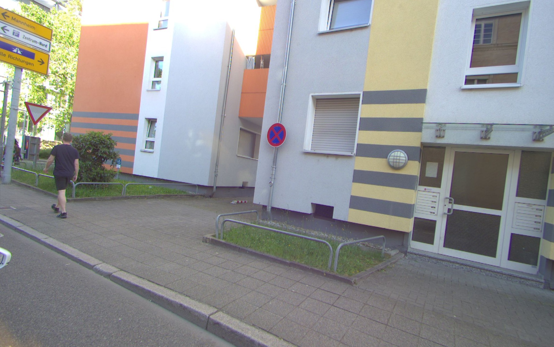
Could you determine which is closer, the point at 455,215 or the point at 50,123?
the point at 455,215

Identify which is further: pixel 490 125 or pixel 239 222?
pixel 239 222

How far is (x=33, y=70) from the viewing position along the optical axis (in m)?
9.72

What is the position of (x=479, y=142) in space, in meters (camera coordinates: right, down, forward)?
(3.71, -0.69, 5.25)

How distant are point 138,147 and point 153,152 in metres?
1.12

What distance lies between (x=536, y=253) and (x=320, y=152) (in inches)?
173

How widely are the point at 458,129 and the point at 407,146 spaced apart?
2.99 feet

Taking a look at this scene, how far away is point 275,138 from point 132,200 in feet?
17.8

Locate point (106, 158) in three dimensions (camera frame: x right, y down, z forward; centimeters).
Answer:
(-559, -73, 926)

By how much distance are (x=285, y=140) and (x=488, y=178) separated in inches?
203

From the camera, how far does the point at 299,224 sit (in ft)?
23.2

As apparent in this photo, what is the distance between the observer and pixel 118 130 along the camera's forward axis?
14.4 m

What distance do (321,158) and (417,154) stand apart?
2027 millimetres

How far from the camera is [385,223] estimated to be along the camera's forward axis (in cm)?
592

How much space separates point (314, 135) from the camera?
714 centimetres

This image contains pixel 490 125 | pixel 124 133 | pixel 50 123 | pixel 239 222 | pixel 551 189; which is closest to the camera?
pixel 490 125

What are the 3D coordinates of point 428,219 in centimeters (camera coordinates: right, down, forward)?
(313, 77, 593)

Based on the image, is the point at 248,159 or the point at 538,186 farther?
the point at 248,159

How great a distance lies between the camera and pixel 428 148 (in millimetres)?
6015

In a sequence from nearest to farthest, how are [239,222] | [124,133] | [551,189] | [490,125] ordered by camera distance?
[490,125], [551,189], [239,222], [124,133]

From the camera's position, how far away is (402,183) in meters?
5.76

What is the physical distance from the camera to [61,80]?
32157mm

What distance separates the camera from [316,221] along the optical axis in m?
6.88
